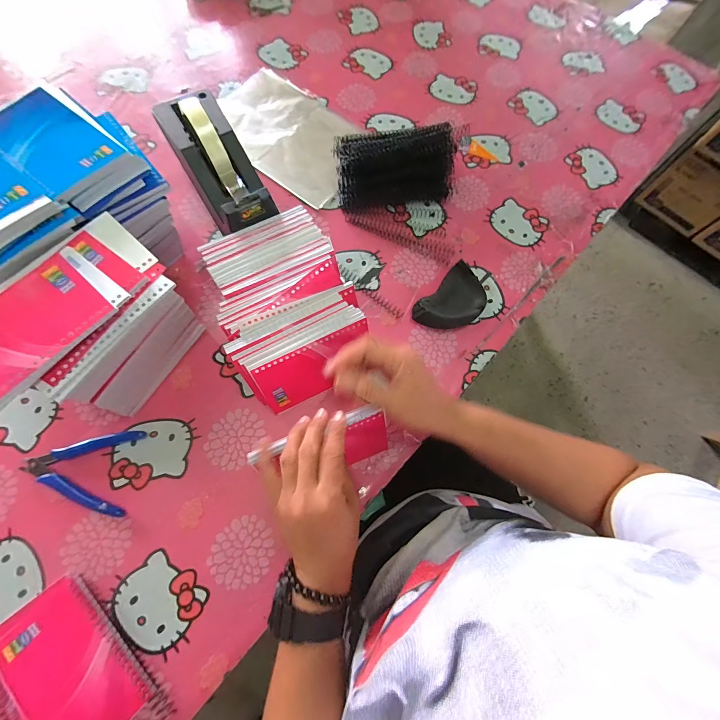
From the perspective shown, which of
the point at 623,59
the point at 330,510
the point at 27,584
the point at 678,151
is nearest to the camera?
the point at 330,510

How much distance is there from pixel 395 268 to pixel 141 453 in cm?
38.3

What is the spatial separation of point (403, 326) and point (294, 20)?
2.138 feet

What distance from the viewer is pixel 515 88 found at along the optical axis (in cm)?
57.3

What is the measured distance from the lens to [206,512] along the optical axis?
0.34 meters

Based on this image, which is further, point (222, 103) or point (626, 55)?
point (626, 55)

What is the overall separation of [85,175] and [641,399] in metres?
1.73

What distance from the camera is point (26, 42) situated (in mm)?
552

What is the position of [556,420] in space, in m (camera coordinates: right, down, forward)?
(0.764, 0.235, 1.246)

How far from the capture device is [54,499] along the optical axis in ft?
1.09

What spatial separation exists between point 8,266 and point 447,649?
1.458 feet

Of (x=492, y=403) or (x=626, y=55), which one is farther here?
(x=492, y=403)

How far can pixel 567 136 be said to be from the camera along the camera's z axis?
540 millimetres

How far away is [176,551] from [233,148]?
458 millimetres

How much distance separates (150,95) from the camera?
0.52 metres

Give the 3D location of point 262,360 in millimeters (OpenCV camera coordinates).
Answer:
(-96, 1, 317)

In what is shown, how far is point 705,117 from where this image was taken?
112.9cm

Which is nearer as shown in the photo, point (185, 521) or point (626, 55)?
point (185, 521)

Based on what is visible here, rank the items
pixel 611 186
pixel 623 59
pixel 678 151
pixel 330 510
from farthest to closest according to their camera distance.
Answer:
1. pixel 678 151
2. pixel 623 59
3. pixel 611 186
4. pixel 330 510

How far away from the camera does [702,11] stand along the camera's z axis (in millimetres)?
1048

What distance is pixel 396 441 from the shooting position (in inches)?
14.75

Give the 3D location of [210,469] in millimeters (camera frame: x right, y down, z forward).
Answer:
(-165, 121, 353)

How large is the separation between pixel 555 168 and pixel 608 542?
0.54 m
